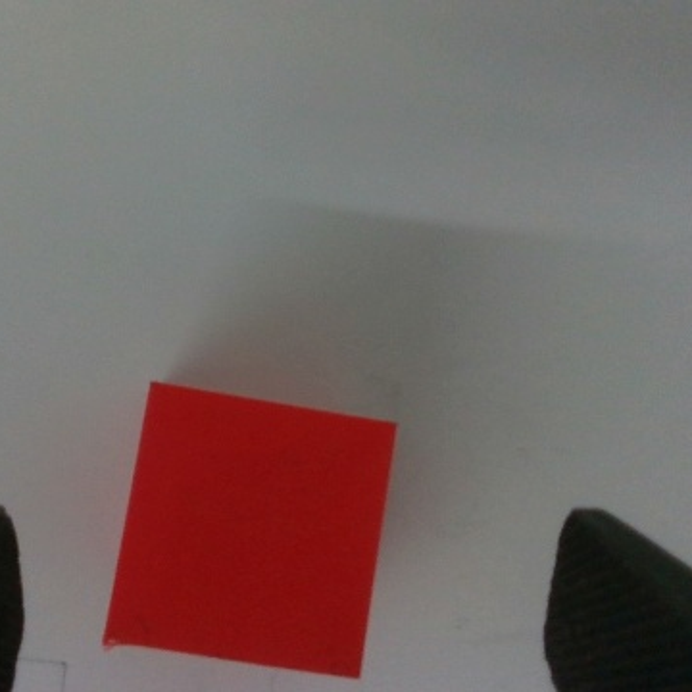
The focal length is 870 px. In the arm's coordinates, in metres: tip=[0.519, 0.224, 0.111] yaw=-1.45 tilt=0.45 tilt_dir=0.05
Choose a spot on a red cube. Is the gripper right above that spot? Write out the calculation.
Red cube: pixel (250, 527)
Where the gripper would land: (259, 532)
Gap right in the image ≈ -0.002 m
Gap up in the image ≈ 0.001 m
Image right, in the arm's axes = (cos(yaw), sin(yaw)) = (cos(-1.45), sin(-1.45)) = (0.121, -0.993)
Image up, in the arm's axes = (-sin(yaw), cos(yaw)) = (0.993, 0.121)
Move = gap right · image right + gap up · image up = -0.002 · (0.121, -0.993) + 0.001 · (0.993, 0.121) = (0.001, 0.002) m
New position = tip + move = (0.519, 0.224) + (0.001, 0.002) = (0.520, 0.226) m
Length of the move = √(0.001² + 0.002²) = 0.002 m
Lined up (within 0.02 m)? 0.002 < 0.02, so yes
